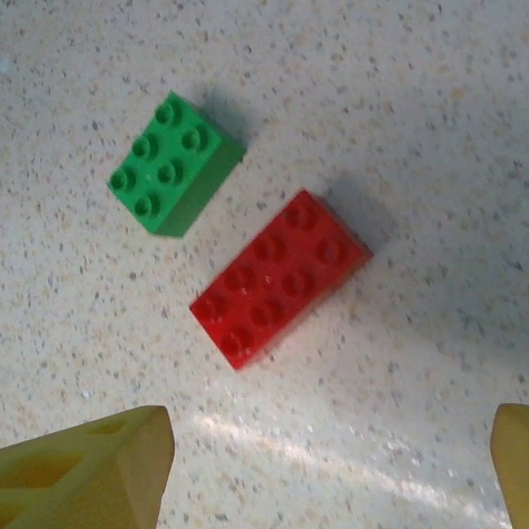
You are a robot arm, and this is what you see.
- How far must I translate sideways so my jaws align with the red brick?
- Left 1.7 centimetres
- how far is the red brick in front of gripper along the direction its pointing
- 6.4 centimetres
